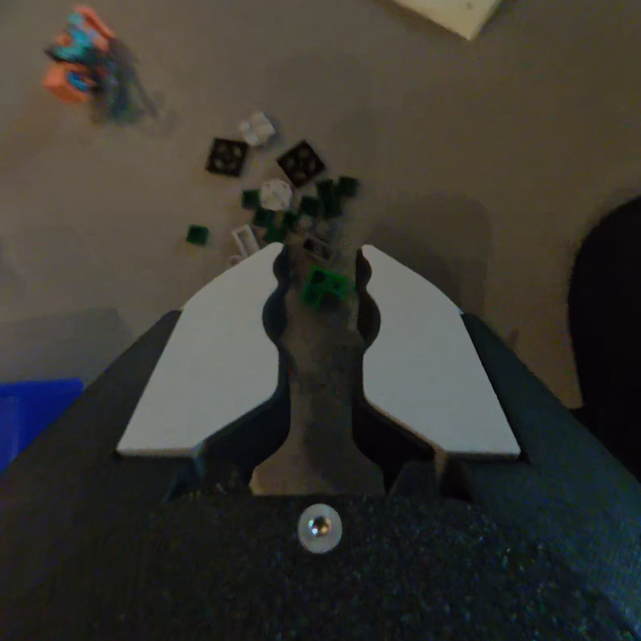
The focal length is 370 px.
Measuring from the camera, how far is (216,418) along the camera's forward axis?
0.231 feet

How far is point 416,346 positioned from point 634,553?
46 millimetres

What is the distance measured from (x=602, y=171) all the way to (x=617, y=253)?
0.131 ft

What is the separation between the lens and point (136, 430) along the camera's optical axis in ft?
0.225

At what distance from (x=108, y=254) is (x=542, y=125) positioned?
0.202m

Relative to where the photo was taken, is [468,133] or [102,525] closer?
[102,525]

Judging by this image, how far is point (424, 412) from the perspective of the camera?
72 mm

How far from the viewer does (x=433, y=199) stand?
15.0cm

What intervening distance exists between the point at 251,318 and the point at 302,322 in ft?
0.220

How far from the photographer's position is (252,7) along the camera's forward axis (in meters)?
0.164

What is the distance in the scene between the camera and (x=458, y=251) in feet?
0.488

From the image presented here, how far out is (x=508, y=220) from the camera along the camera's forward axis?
0.146 m

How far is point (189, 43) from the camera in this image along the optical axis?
169mm

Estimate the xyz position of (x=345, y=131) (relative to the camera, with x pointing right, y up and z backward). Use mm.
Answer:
(11, 87, -156)

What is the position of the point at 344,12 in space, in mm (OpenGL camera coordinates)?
(12, 147, -157)

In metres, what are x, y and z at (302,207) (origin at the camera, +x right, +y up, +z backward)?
(-0.008, 0.051, -0.156)

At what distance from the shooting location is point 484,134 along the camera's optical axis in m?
0.147

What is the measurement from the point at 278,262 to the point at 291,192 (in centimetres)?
5.7
